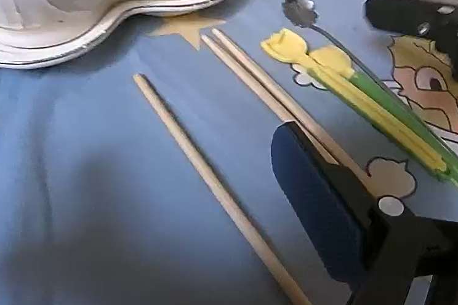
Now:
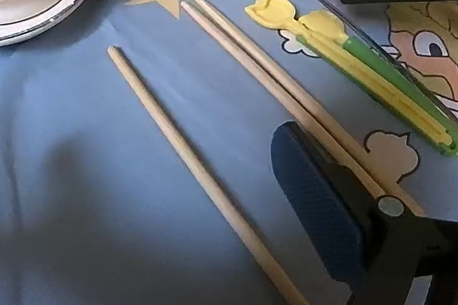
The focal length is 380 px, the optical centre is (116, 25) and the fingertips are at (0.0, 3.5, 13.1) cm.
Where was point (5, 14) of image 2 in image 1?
[39, 38]
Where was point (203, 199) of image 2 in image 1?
[220, 214]
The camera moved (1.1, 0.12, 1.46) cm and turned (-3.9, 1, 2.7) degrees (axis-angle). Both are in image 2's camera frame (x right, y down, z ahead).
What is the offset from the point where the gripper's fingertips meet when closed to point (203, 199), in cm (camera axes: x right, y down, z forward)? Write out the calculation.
In image 1: (220, 214)
Lens distortion: too large to triangulate
Depth by eye ≈ 12.5 cm
Right of the camera ≈ 3.2 cm
Down from the camera ≈ 6.3 cm
Offset = (right, down, depth) - fingertips = (3.2, 6.3, 12.5) - (0.0, 3.5, 13.1) = (3.2, 2.8, -0.6) cm
Between the fingers? no
